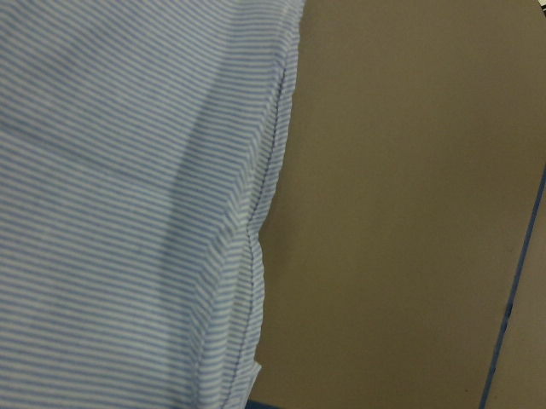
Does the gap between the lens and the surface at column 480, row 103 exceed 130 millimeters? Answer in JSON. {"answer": true}
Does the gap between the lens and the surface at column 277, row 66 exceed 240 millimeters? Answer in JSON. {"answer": false}
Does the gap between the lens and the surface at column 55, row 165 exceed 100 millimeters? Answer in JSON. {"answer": true}
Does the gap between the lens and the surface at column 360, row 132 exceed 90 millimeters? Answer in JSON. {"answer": true}
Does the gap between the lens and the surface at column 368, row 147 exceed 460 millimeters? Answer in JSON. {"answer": false}
